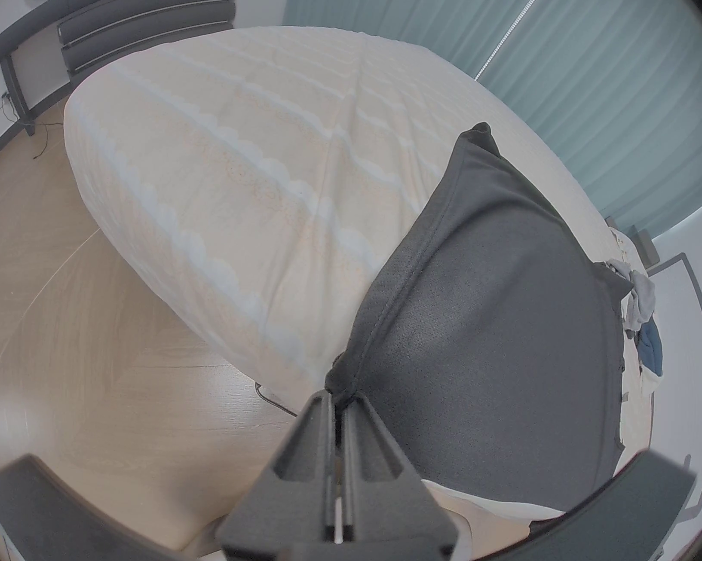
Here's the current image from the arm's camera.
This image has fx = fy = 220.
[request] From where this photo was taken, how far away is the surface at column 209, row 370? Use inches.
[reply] roughly 16 in
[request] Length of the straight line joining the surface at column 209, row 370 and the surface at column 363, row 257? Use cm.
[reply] roughly 46 cm
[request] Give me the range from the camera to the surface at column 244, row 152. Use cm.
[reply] roughly 14 cm
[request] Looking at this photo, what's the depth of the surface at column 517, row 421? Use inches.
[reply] roughly 6 in
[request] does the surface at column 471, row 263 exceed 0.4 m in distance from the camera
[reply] no
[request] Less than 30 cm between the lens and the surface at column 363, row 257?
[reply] yes
